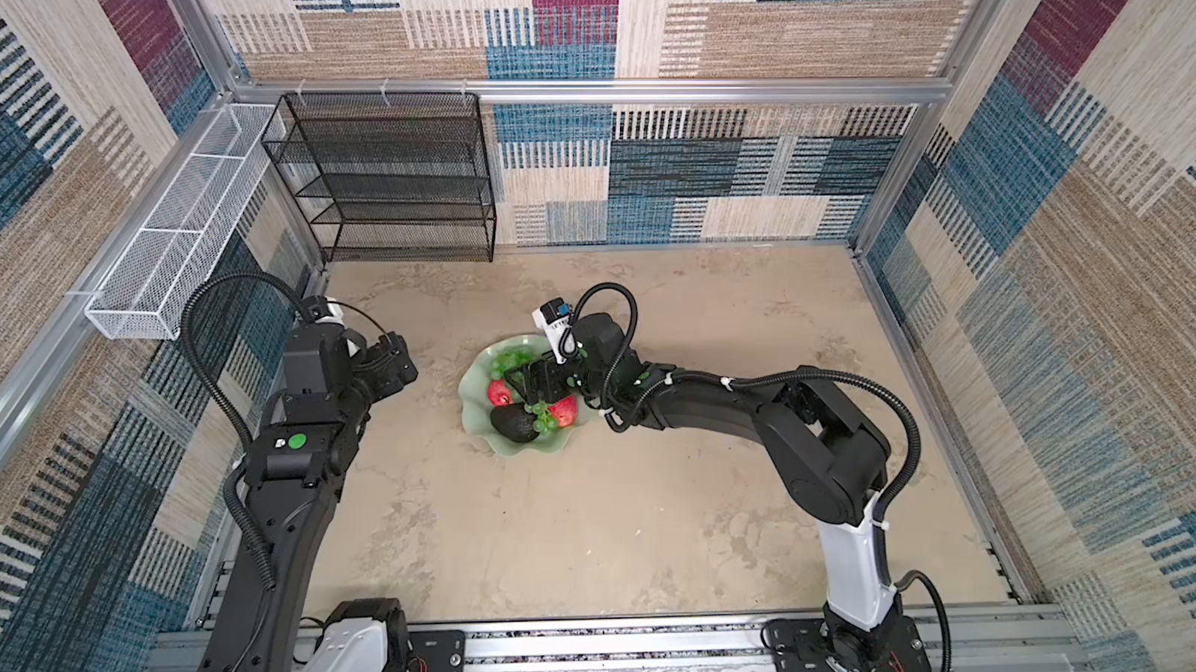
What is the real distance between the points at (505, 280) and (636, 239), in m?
0.307
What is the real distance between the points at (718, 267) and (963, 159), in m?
0.457
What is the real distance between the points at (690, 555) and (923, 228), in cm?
74.2
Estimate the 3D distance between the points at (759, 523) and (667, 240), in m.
0.629
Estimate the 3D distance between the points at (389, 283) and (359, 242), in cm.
13.8
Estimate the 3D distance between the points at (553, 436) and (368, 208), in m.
0.629
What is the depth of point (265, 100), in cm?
94.3
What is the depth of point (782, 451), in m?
0.532
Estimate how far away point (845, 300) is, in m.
1.139
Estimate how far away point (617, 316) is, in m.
1.119
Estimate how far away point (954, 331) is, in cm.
99.1
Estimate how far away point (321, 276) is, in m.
1.241
